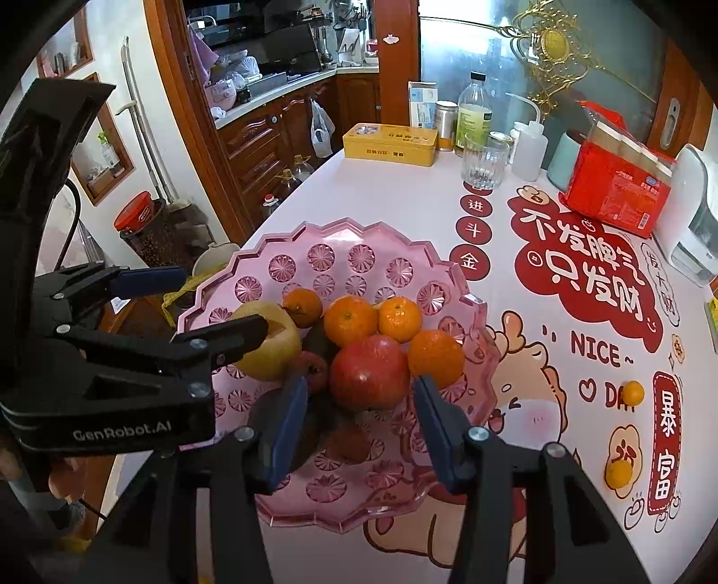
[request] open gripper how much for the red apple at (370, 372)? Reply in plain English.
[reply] Somewhere near 5.8 centimeters.
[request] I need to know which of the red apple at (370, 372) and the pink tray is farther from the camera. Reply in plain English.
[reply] I'd go with the pink tray.
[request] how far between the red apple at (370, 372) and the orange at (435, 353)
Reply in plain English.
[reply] Approximately 4.7 centimeters.
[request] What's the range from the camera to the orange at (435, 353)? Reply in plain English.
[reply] Looks like 18.5 centimeters.
